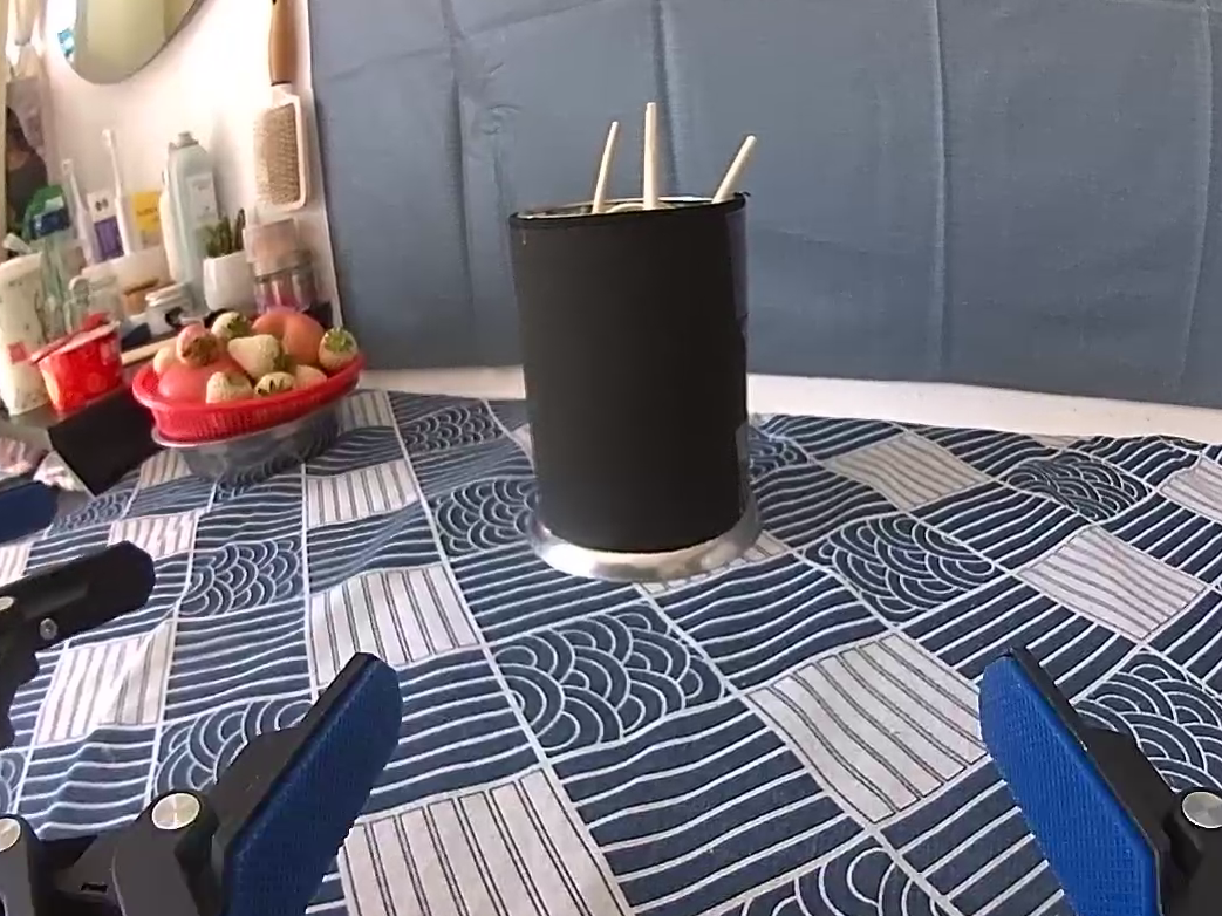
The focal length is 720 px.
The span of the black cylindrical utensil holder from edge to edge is 9.7 centimetres.
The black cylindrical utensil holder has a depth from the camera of 28.2 centimetres.
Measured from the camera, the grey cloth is 37.6 centimetres away.
